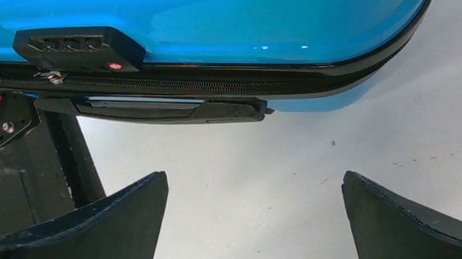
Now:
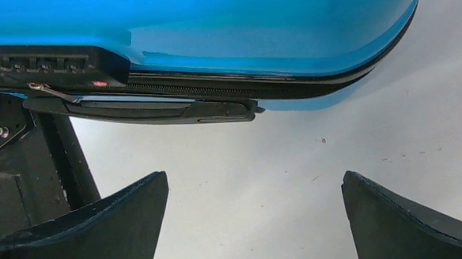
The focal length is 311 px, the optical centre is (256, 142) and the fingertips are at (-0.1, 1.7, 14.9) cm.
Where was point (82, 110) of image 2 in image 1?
[92, 110]
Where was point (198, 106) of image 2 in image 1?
[207, 106]
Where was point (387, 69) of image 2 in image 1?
[399, 68]
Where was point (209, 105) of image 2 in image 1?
[218, 106]
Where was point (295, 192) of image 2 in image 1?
[303, 194]
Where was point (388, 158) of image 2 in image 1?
[398, 162]
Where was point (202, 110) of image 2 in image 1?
[211, 110]
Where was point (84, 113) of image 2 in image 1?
[94, 113]
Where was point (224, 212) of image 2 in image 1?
[230, 214]
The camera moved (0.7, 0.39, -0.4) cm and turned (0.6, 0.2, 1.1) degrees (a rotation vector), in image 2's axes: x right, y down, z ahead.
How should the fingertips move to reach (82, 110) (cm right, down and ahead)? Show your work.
In image 1: (92, 110)
Lens distortion: small
Corrected for the turn = (92, 110) rotated by (-0.6, -0.2, -1.1) degrees = (90, 116)
Shift in x = 90 - 82 = 8 px, too small to triangulate
Depth by eye ≈ 23.4 cm
Right of the camera ≈ -13.3 cm
Down from the camera ≈ -2.5 cm
From the fingertips = (right, down, depth) - fingertips = (-13.3, -2.5, 23.4) - (-0.1, 1.7, 14.9) = (-13.2, -4.2, 8.5) cm
Between the fingers? no
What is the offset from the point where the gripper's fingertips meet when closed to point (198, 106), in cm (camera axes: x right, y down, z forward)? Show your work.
In image 1: (207, 106)
Lens distortion: small
Corrected for the turn = (207, 106) rotated by (-0.6, -0.2, -1.1) degrees = (205, 110)
Shift in x = 205 - 198 = 7 px, too small to triangulate
Depth by eye ≈ 22.7 cm
Right of the camera = (x - centre x) · depth / focal length = (198 - 256) · 22.7 / 311 = -4.2 cm
Down from the camera = (y - centre y) · depth / focal length = (106 - 142) · 22.7 / 311 = -2.6 cm
From the fingertips = (right, down, depth) - fingertips = (-4.2, -2.6, 22.7) - (-0.1, 1.7, 14.9) = (-4.1, -4.3, 7.8) cm
Between the fingers? no
